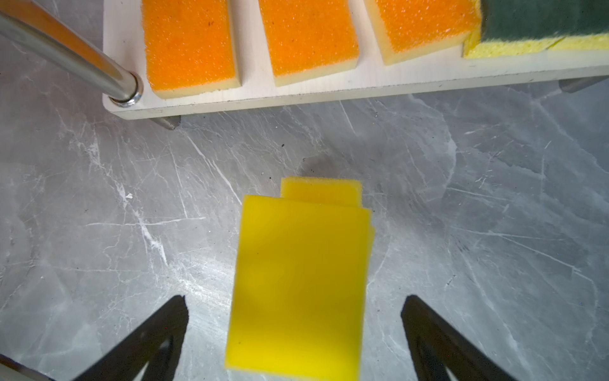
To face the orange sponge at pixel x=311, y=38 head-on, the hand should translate 0.9 cm to the right and 11.0 cm up.
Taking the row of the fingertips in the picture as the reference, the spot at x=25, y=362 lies below it.
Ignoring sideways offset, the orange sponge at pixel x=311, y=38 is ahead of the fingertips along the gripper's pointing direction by 13.4 cm.
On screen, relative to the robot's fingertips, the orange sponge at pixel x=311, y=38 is higher.
